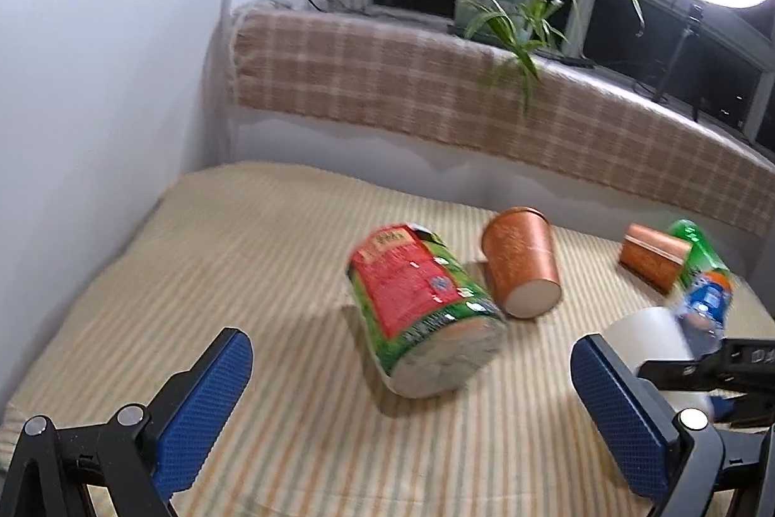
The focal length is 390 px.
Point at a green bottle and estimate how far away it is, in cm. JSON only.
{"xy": [695, 245], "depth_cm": 42.7}
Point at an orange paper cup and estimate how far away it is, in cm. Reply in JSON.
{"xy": [523, 261], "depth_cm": 31.5}
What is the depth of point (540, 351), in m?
0.298
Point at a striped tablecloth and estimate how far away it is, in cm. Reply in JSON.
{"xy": [255, 281], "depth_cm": 30.1}
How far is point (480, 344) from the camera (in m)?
0.228
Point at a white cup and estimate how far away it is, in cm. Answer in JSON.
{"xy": [649, 341], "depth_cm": 22.6}
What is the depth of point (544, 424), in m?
0.235
